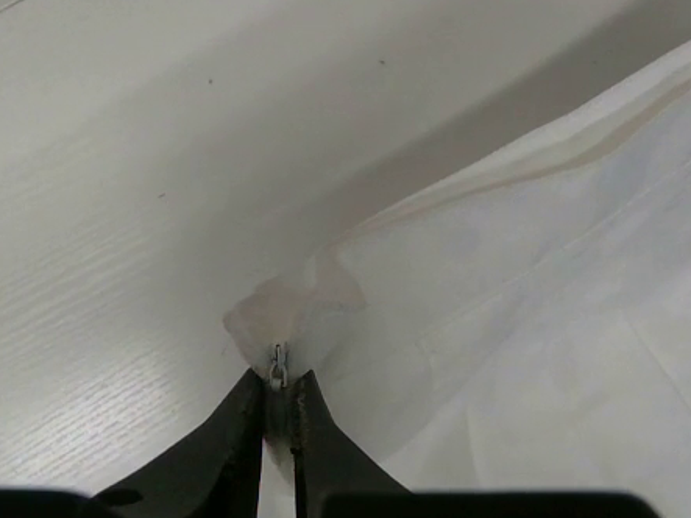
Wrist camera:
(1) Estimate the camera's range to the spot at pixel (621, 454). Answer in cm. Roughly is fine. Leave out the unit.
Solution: 32
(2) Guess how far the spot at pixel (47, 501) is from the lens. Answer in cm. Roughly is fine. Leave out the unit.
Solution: 3
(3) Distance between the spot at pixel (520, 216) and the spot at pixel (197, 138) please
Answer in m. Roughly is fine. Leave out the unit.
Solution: 0.15
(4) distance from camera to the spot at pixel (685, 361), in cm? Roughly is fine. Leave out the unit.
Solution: 33
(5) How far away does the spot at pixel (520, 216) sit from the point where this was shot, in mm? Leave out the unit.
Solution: 288
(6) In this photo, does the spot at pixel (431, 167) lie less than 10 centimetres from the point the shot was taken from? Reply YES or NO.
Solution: NO
